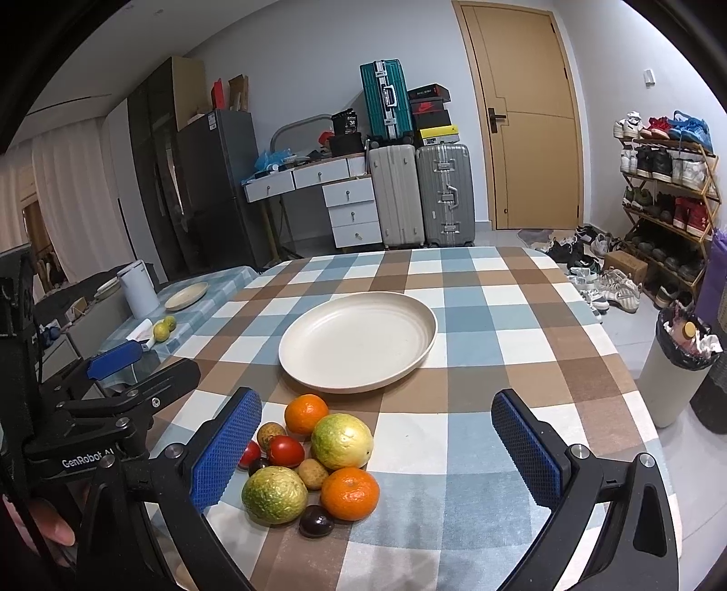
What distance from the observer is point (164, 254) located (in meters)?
2.807

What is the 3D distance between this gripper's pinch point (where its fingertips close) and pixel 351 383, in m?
0.206

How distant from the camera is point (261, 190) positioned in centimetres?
221.3

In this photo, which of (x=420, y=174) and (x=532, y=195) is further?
(x=532, y=195)

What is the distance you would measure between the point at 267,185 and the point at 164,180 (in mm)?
1543

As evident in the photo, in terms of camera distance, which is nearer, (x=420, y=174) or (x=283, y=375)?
(x=283, y=375)

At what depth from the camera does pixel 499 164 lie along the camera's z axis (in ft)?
8.227

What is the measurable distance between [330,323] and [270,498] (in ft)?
1.014

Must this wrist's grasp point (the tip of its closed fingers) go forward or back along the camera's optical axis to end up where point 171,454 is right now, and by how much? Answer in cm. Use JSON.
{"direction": "back", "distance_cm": 6.8}

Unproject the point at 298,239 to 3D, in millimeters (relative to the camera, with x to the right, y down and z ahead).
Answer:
(-905, -870, 3080)

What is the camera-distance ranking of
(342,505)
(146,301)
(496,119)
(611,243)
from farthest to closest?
(496,119) → (611,243) → (146,301) → (342,505)

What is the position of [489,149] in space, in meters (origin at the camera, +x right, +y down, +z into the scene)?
(1.211, -1.768, 2.436)

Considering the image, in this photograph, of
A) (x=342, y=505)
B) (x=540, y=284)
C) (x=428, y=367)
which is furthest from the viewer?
(x=540, y=284)

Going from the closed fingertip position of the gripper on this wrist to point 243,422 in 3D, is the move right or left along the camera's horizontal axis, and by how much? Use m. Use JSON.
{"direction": "left", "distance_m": 0.053}

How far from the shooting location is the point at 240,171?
7.504 feet

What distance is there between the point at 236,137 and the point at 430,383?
306.8 cm

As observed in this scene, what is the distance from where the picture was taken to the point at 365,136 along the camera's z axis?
6.649 feet

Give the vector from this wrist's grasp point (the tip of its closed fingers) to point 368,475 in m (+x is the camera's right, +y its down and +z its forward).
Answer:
(-0.007, 0.094, 0.070)

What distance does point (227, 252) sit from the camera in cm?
259.3

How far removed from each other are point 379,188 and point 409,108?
0.749 metres

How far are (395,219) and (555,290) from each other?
1896mm

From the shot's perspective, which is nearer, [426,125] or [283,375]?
[283,375]

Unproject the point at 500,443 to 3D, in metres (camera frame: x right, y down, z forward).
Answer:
(0.118, 0.123, 0.227)

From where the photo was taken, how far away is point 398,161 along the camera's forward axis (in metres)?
1.921

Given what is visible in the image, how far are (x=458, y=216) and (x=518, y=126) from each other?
1544 mm

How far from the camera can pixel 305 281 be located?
637 mm

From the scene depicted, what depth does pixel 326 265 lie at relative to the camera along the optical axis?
0.712 meters
